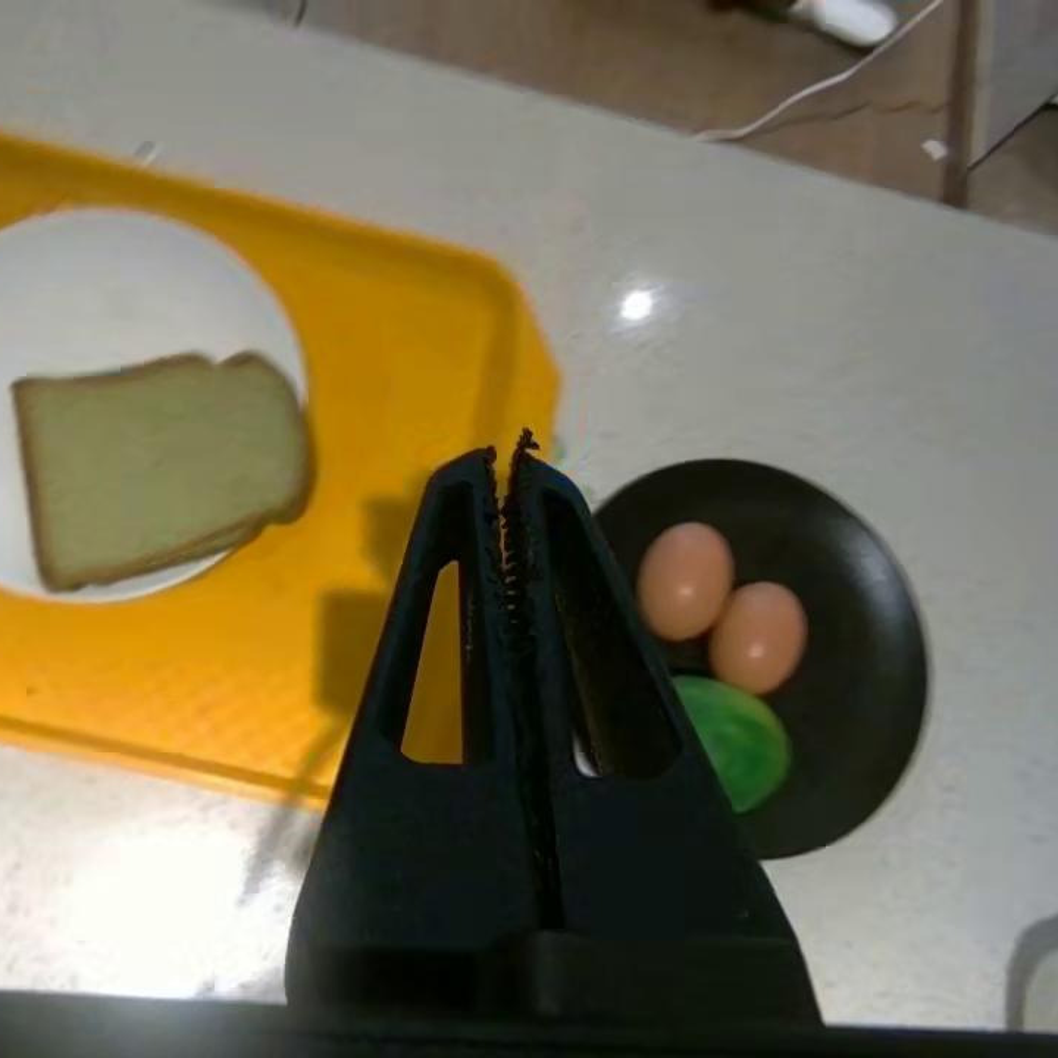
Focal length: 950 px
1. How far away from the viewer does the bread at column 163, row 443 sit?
I'd say 45 cm.
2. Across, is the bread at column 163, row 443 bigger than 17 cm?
No
